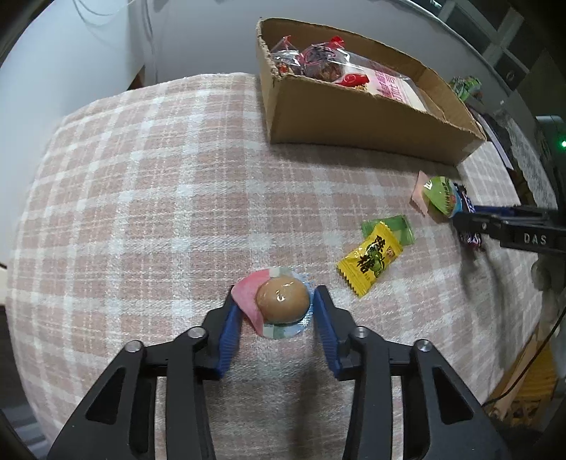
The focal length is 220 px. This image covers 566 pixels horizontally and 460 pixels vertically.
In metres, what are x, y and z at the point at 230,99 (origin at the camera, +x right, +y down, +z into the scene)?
(-0.046, -0.128, 0.174)

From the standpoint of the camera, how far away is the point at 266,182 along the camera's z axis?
149mm

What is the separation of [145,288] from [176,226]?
44 mm

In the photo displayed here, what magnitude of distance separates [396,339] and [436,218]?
0.12 meters

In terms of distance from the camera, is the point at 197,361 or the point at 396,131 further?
the point at 396,131

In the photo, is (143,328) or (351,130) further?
(351,130)

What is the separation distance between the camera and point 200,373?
6.2 centimetres

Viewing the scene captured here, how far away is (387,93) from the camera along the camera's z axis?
15.8cm

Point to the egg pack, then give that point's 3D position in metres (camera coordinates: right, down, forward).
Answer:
(281, 300), at (0.001, 0.034, 0.110)

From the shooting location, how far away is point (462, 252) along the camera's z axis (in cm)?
15.9

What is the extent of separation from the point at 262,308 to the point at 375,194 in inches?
4.82

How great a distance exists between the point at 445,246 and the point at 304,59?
205 millimetres

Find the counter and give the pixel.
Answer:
(142, 198)

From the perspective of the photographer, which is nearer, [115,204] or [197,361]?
[197,361]

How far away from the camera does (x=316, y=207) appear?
5.83 inches

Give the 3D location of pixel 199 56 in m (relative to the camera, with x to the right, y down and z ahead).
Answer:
(-0.230, -0.518, 0.442)

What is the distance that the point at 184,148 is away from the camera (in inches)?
5.88

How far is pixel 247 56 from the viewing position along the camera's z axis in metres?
0.48

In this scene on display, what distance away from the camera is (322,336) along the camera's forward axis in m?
0.09
